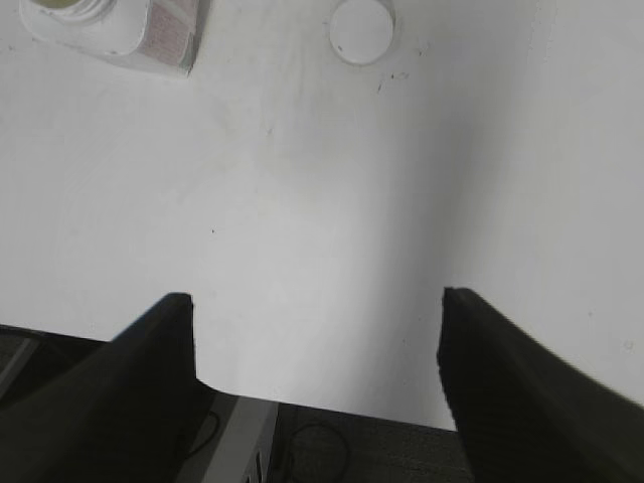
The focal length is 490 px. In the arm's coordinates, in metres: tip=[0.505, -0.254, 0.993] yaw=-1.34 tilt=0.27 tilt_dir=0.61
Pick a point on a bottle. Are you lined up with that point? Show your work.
Bottle: pixel (137, 34)
Going straight down, the gripper lands at: (344, 206)
Error right in the image ≈ -0.091 m
Error up in the image ≈ 0.090 m
Image right, in the arm's axes = (cos(yaw), sin(yaw)) = (cos(-1.34), sin(-1.34)) = (0.229, -0.973)
Image up, in the arm's axes = (-sin(yaw), cos(yaw)) = (0.973, 0.229)
Move = error right * image right + error up * image up = -0.091 * (0.229, -0.973) + 0.090 * (0.973, 0.229) = (0.067, 0.109) m
Target = tip + move = (0.505, -0.254) + (0.067, 0.109) = (0.572, -0.145) m
Distance to move = sqrt(0.067^2 + 0.109^2) = 0.128 m
Lined up (within 0.02 m)? 0.128 >= 0.02, so no
